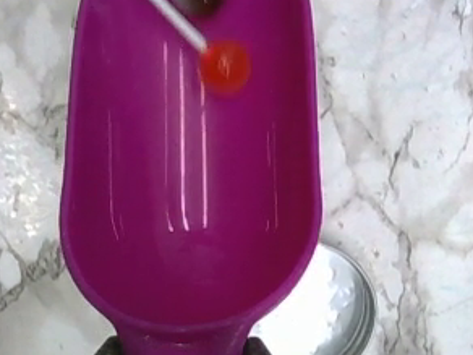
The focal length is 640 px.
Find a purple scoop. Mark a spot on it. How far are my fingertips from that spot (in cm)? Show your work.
Where the fingertips would meet: pixel (193, 348), depth: about 14.9 cm
Purple scoop: pixel (190, 216), depth: about 14.7 cm
Ahead = object depth - fingertip depth = 14.7 - 14.9 = -0.2 cm
Right of the fingertips: about -0.1 cm
Down from the fingertips: about -3.1 cm
Distance = sqrt(ahead^2 + right^2 + down^2) = sqrt((-0.2)^2 + (-0.1)^2 + (-3.1)^2) = 3.1 cm
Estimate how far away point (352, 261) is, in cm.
29.4
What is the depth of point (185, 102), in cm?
15.3
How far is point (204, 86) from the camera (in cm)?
15.3
